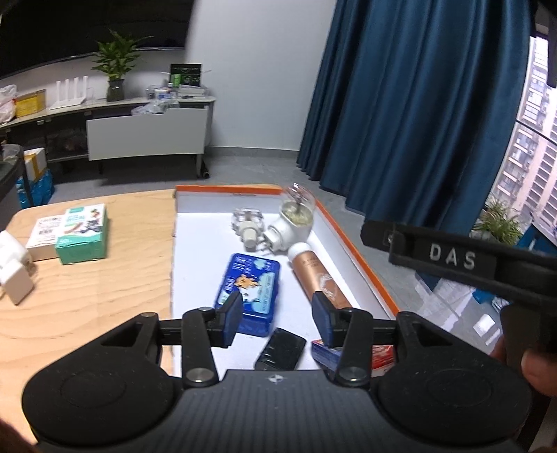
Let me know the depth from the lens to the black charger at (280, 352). roughly 216mm
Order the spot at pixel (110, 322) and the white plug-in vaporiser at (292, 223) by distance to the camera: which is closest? the spot at pixel (110, 322)
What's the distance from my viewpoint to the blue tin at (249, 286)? roughly 266mm
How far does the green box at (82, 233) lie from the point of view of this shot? roughly 275mm
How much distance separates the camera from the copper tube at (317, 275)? roughly 311mm
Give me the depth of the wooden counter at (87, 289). roughly 247mm
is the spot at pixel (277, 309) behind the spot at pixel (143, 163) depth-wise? no
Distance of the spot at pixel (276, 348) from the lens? roughly 219mm
